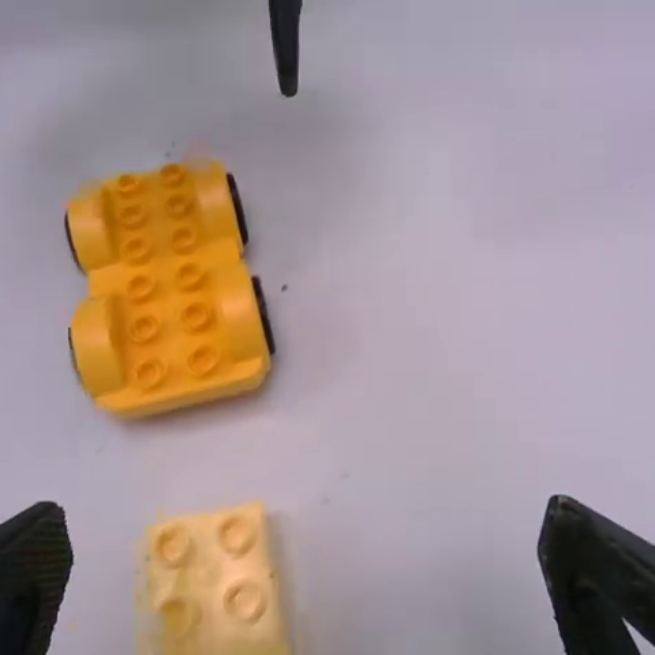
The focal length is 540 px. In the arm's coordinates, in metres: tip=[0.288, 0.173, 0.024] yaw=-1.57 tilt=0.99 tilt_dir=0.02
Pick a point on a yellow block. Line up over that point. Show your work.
Yellow block: pixel (217, 588)
Spot straight below the gripper: (313, 575)
Gap right in the image ≈ -0.024 m
Gap up in the image ≈ -0.005 m
Image right, in the arm's axes = (cos(yaw), sin(yaw)) = (cos(-1.57), sin(-1.57)) = (0.001, -1.000)
Image up, in the arm's axes = (-sin(yaw), cos(yaw)) = (1.000, 0.001)
Move = gap right × image right + gap up × image up = -0.024 × (0.001, -1.000) + (-0.005) × (1.000, 0.001) = (-0.005, 0.024) m
New position = tip + move = (0.288, 0.173) + (-0.005, 0.024) = (0.283, 0.197) m
Length of the move = √((-0.005)² + 0.024²) = 0.025 m
Lined up to begin with (within 0.02 m)? 0.025 ≥ 0.02, so no
